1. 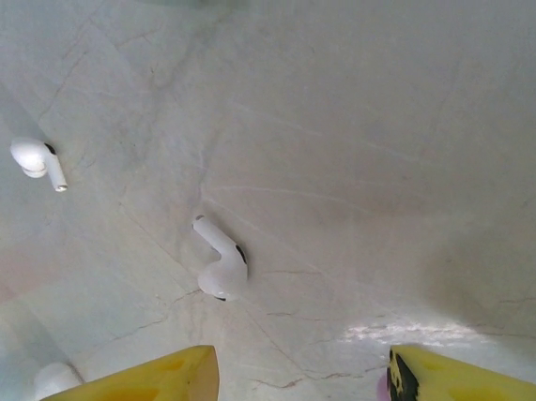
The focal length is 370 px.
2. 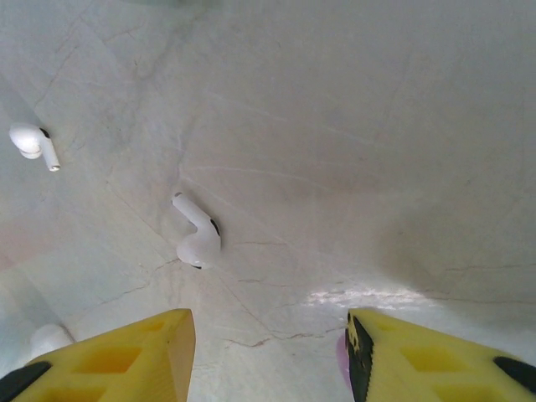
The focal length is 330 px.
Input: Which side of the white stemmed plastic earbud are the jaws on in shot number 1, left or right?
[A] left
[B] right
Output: [B] right
